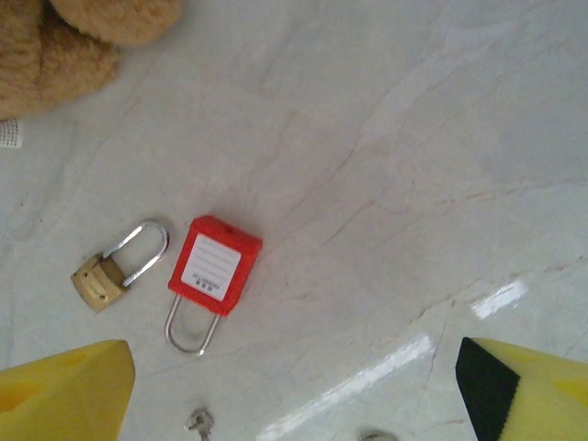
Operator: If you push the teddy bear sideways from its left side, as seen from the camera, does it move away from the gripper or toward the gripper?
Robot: Toward the gripper
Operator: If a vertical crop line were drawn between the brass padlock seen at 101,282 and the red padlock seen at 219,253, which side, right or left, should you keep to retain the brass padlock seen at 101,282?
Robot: Left
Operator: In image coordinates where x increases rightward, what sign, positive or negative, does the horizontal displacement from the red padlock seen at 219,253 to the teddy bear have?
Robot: Negative
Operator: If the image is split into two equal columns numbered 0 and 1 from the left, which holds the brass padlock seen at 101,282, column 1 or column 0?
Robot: Column 0
